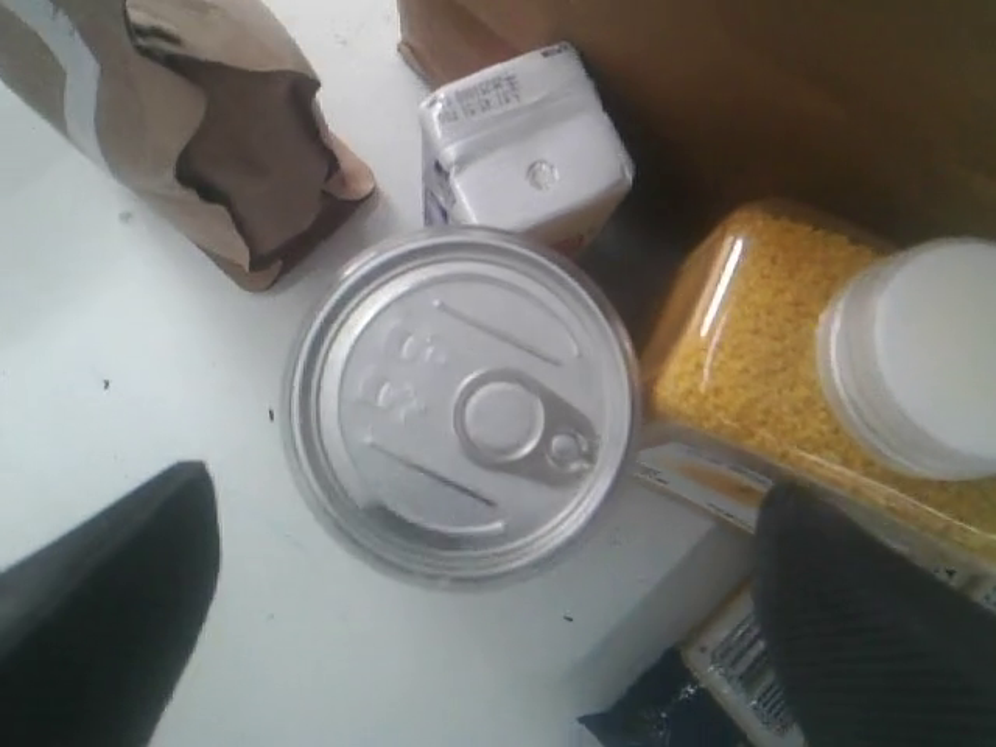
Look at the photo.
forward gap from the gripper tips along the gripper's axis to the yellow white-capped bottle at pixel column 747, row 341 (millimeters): 44
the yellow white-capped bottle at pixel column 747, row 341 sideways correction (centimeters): right: 5
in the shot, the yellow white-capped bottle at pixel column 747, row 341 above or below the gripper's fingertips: above
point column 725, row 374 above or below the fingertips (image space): above
